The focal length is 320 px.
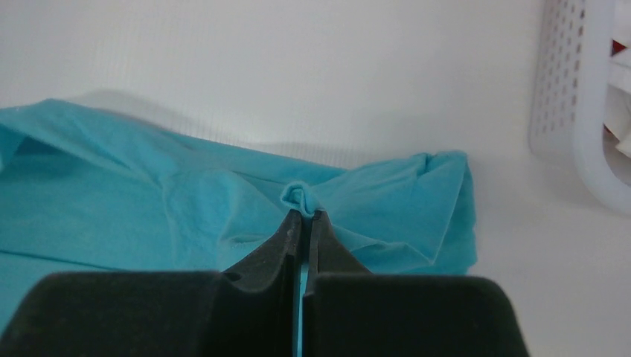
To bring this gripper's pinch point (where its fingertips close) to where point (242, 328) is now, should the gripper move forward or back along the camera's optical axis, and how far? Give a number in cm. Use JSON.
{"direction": "back", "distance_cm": 10.6}

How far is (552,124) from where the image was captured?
22.2cm

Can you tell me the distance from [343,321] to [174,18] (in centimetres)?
30.4

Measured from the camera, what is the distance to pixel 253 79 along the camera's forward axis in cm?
26.6

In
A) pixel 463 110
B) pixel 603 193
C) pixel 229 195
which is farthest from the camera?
pixel 463 110

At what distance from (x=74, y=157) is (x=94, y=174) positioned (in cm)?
2.2

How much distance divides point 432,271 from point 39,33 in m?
0.377

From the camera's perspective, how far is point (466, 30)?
267 millimetres

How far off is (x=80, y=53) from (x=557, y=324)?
0.459 m

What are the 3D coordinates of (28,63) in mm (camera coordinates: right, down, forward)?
(-243, -94, 265)

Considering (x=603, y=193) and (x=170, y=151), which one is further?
(x=170, y=151)

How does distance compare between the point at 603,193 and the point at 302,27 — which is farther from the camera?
the point at 302,27

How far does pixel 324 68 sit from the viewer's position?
0.267 metres

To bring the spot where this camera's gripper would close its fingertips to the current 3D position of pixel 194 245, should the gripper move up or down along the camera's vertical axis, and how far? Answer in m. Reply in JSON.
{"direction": "down", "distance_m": 0.036}

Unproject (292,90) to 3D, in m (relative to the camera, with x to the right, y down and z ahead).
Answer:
(-0.024, -0.072, 0.266)

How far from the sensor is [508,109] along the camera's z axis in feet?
0.878

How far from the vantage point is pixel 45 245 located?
266 mm

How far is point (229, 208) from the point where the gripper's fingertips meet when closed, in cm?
11.3

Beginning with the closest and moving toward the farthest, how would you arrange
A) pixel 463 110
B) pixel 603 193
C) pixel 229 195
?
pixel 603 193 < pixel 229 195 < pixel 463 110

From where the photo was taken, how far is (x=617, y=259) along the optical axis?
0.268 m

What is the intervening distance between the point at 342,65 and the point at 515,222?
19.5cm

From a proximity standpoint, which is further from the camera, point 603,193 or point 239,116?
point 239,116

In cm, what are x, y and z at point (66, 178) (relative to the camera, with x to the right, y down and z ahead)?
(-21.3, 0.1, 26.7)

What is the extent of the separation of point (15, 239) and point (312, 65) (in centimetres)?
28.6

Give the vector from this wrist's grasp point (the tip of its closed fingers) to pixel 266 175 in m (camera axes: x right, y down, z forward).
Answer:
(-0.039, -0.020, 0.112)

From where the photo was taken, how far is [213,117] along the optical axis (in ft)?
0.873

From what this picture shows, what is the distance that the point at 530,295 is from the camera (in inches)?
10.54
